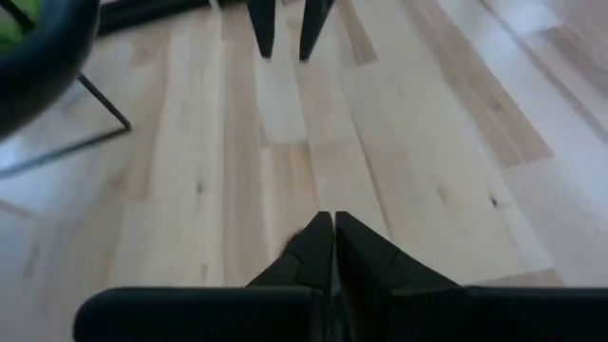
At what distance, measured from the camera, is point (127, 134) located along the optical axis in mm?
338

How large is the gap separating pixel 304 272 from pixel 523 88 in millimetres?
290

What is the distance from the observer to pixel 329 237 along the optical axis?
83 millimetres

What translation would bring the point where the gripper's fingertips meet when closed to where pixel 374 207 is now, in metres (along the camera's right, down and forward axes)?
(0.042, 0.006, 0.122)

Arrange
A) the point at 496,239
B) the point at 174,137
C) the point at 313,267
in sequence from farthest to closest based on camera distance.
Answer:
the point at 174,137
the point at 496,239
the point at 313,267

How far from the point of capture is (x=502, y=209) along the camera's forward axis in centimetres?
21.1

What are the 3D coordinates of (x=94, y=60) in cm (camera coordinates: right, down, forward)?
(-31.1, -16.7, 44.7)

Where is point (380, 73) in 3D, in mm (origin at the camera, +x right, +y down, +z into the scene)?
(75, -101, 309)

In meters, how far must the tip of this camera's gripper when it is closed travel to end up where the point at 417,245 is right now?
0.124

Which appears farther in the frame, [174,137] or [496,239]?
[174,137]

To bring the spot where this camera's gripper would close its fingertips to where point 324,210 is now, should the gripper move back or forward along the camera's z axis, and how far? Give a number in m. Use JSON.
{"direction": "forward", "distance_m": 0.129}

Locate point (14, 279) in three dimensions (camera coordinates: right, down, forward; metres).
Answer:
(-0.251, 0.091, 0.262)

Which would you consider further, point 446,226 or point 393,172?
point 393,172

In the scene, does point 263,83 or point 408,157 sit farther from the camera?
point 263,83

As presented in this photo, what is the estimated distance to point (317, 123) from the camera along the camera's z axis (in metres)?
0.289

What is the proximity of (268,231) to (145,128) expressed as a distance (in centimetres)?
20.1

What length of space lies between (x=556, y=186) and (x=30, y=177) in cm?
49.0

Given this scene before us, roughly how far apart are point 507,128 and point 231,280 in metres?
0.246

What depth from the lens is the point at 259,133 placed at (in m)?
0.298

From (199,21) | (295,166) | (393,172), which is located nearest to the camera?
(393,172)

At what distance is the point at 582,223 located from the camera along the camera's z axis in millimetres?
196

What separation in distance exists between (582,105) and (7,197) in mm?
547

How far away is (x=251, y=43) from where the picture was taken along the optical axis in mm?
386

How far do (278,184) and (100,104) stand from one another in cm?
27.8

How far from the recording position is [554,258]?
0.188 meters

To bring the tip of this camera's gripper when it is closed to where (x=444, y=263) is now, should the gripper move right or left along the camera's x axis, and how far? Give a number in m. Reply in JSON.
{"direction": "right", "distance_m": 0.080}

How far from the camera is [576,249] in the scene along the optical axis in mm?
189
